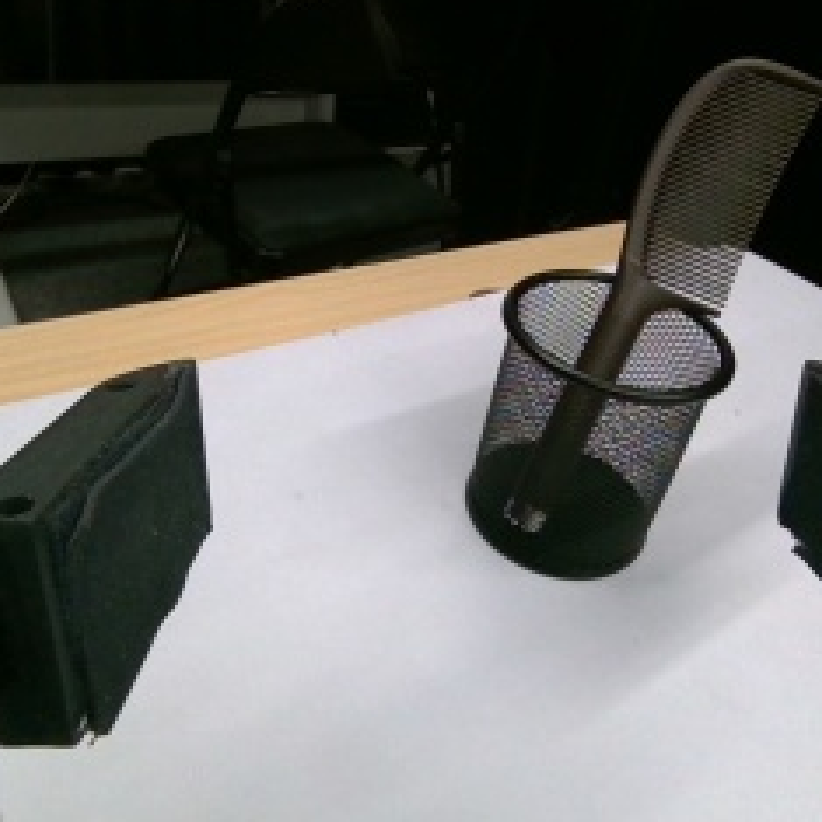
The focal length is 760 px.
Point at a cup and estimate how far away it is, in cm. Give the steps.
Position in the image: (599, 428)
Edge pixels: (493, 396), (678, 460)
Span in pixels = √((678 − 493)² + (460 − 396)²) = 196 px
Physical span ≈ 7.5 cm
Distance = focal length × physical span / span in pixels = 760 × 7.5 / 196 = 29.1 cm
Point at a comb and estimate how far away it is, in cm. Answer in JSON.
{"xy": [715, 173], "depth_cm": 31.4}
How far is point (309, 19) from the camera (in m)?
0.940
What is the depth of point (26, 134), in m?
1.436
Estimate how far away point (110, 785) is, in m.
0.222
